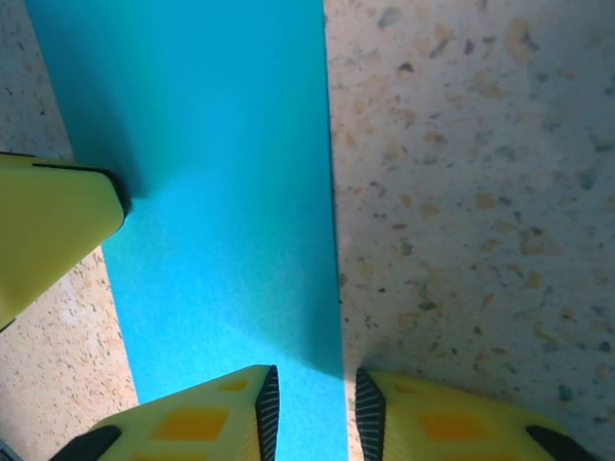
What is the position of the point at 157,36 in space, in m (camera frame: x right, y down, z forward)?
(-0.035, -0.045, 0.094)

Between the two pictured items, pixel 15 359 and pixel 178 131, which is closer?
pixel 178 131

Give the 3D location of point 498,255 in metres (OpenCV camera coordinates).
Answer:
(0.032, 0.004, 0.065)

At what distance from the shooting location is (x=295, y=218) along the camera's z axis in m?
0.087

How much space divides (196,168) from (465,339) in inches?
2.86

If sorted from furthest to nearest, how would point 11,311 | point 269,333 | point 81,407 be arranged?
point 81,407
point 269,333
point 11,311

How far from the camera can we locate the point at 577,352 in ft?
0.206

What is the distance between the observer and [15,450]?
0.349 m

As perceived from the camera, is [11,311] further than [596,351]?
Yes

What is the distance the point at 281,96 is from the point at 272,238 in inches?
1.24

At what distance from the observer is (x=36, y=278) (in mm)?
88

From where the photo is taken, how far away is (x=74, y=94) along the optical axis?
4.78 inches

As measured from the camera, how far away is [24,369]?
9.87 inches

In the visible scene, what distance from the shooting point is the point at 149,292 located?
133mm

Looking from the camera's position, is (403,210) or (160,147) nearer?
(403,210)

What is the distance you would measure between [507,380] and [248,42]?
0.081 m

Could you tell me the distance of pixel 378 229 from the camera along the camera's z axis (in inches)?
3.02

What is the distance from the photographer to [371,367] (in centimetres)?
8.8

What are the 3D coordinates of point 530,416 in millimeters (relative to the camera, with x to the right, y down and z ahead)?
(37, 31, 64)

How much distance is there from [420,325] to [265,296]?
40mm

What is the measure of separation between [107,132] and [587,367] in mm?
128

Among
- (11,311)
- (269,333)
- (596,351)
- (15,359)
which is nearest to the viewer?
(596,351)
